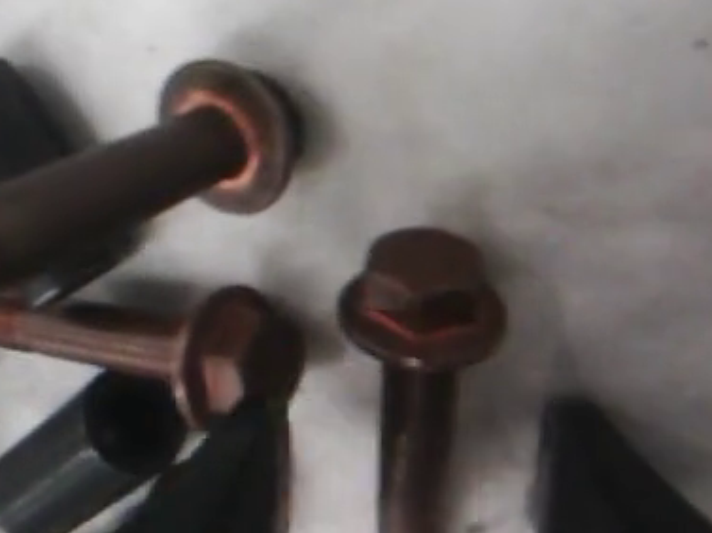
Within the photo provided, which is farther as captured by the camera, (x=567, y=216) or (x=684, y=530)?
(x=567, y=216)

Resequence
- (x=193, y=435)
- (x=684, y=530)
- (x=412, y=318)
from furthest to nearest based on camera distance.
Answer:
(x=193, y=435), (x=412, y=318), (x=684, y=530)

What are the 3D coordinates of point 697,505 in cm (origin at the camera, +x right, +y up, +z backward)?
(4.2, -2.9, -11.4)

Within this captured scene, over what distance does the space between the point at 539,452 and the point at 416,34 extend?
5.5cm

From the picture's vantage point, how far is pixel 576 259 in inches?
4.28

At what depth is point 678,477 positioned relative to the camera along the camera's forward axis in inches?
4.47

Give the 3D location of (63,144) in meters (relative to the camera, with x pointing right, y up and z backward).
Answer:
(-0.043, 0.018, -0.138)

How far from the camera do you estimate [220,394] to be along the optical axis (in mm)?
126

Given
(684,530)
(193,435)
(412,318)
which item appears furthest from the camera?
(193,435)

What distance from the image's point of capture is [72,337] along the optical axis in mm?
143

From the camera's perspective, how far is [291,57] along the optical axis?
0.12m

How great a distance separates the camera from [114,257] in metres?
0.14

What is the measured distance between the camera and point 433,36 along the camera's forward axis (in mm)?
106

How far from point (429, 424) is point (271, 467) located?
2.4 cm

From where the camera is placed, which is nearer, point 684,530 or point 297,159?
point 684,530

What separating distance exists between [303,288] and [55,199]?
0.04 metres

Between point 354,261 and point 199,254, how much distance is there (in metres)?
0.03

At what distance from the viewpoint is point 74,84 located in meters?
0.14

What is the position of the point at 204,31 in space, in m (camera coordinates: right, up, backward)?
(-0.020, 0.031, -0.121)

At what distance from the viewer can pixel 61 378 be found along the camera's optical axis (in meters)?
0.16

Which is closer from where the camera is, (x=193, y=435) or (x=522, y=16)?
(x=522, y=16)

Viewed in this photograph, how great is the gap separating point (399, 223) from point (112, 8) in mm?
50
